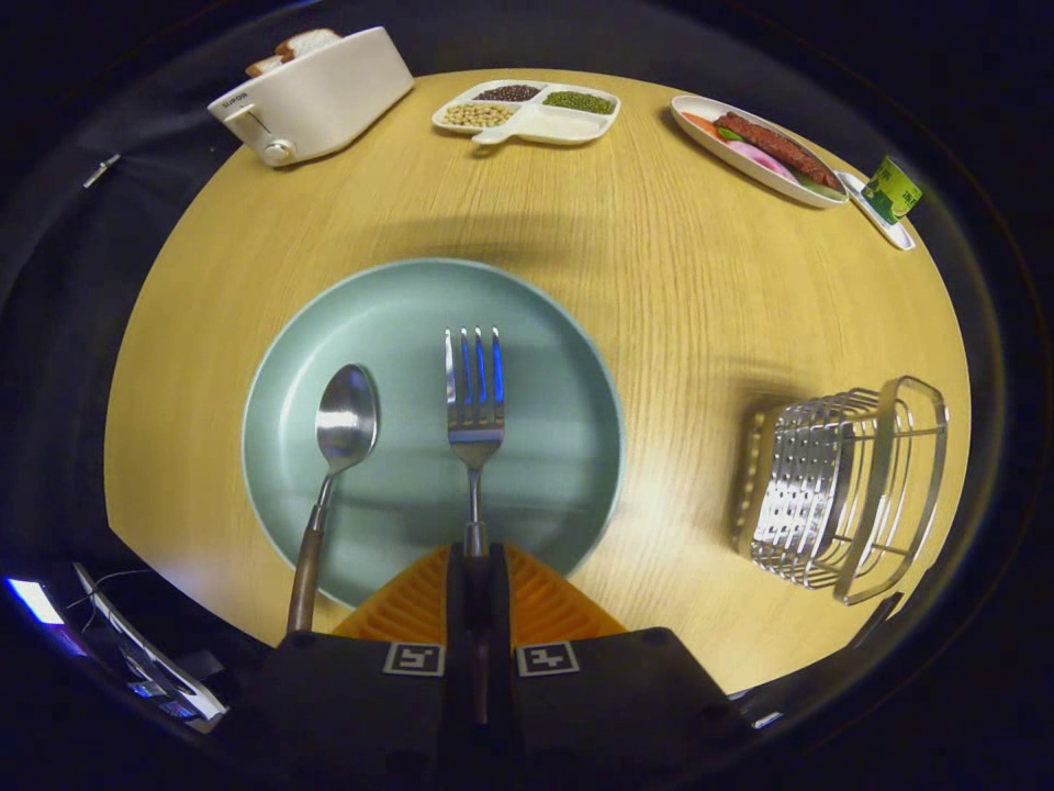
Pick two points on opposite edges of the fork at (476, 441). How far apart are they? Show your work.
Physical size ≈ 2.5 cm
Edges: (449, 443), (502, 441)
Size in the image = √((502 − 449)² + (443 − 441)²) = 53 px
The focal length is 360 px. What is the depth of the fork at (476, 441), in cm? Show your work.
Distance = focal length × physical size ÷ size in the image = 360 × 2.5 ÷ 53 = 17.0 cm
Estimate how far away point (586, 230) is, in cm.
19.1
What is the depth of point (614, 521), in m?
0.165
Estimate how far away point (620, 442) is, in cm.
14.5
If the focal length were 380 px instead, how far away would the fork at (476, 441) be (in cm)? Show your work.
Distance = focal length × physical size ÷ size in the image = 380 × 2.5 ÷ 53 = 17.9 cm
